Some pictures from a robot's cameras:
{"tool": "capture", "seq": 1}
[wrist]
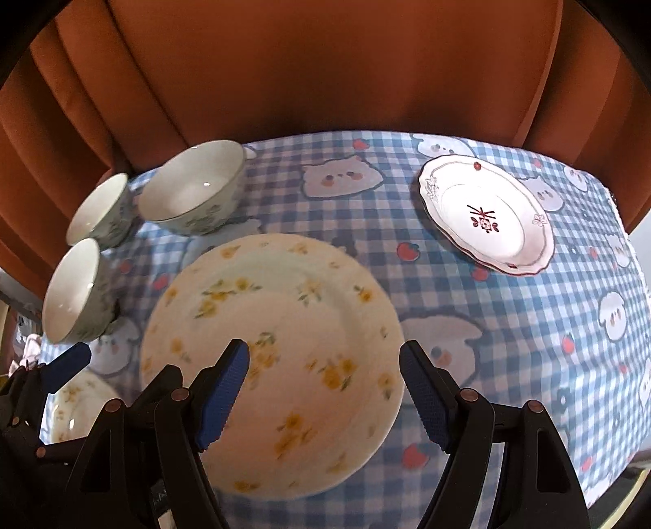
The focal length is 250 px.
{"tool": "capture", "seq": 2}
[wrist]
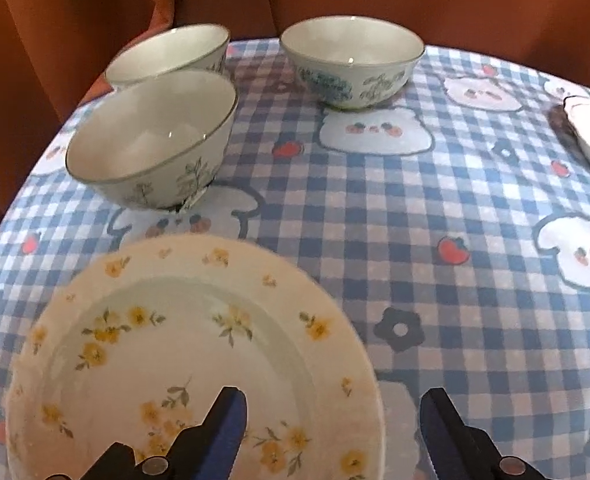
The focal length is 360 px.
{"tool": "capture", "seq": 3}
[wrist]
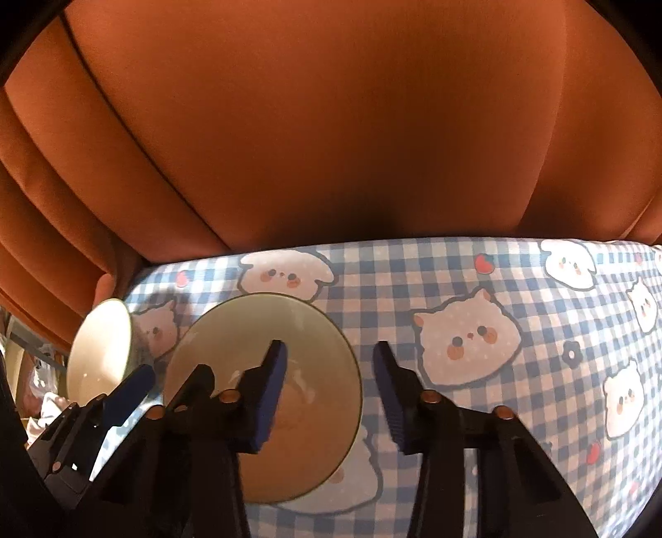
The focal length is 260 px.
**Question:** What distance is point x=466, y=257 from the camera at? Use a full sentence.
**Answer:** Seen from the camera, point x=466, y=257 lies at a depth of 22.8 cm.

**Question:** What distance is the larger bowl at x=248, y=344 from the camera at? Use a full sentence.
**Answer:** The larger bowl at x=248, y=344 lies at roughly 16.3 cm from the camera.

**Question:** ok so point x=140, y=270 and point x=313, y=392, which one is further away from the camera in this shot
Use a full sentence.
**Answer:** As for point x=140, y=270 and point x=313, y=392, the farther away is point x=140, y=270.

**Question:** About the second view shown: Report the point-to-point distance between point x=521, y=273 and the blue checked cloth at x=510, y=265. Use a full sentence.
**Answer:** The distance from point x=521, y=273 to the blue checked cloth at x=510, y=265 is 1.0 cm.

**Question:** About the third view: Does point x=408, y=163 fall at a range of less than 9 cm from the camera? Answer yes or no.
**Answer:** No.

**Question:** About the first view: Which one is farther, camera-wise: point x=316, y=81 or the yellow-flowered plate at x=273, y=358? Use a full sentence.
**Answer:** Ranking point x=316, y=81 and the yellow-flowered plate at x=273, y=358 by depth, the farther comes out as point x=316, y=81.

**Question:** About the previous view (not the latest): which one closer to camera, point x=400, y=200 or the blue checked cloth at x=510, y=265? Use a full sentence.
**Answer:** Comparing point x=400, y=200 with the blue checked cloth at x=510, y=265, the nearer to the camera is the blue checked cloth at x=510, y=265.

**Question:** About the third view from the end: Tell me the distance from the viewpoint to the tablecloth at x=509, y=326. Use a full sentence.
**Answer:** From the lens, the tablecloth at x=509, y=326 is about 18.7 cm away.

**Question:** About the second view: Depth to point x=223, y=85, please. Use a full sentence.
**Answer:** The distance from the camera to point x=223, y=85 comes out to 23.9 cm.

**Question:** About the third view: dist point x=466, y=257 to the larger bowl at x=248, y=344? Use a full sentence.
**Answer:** Between point x=466, y=257 and the larger bowl at x=248, y=344, the distance is 21.3 cm.

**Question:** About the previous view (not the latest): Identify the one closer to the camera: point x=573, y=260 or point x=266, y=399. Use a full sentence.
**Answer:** Comparing point x=573, y=260 and point x=266, y=399, the smaller distance from the camera belongs to point x=266, y=399.

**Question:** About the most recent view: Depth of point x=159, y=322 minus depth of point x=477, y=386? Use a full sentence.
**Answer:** Along the viewing axis, point x=159, y=322 lies beyond point x=477, y=386 by 8.3 cm.

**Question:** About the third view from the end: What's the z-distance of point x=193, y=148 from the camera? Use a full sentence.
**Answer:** Point x=193, y=148 sits 23.7 cm from the camera.

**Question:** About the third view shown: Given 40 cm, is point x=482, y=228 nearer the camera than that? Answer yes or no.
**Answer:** Yes.

